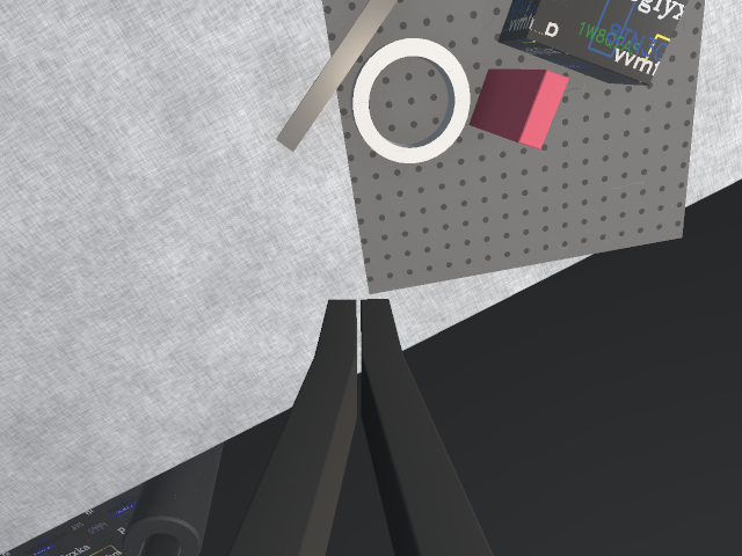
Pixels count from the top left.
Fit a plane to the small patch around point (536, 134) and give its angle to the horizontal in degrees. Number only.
0
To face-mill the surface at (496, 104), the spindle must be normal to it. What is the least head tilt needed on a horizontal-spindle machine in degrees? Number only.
0
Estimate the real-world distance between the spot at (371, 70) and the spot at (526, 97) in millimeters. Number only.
135
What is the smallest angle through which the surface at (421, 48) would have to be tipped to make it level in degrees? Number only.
0
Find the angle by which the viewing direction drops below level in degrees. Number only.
67
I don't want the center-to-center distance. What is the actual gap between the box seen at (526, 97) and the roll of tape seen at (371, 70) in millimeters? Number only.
11
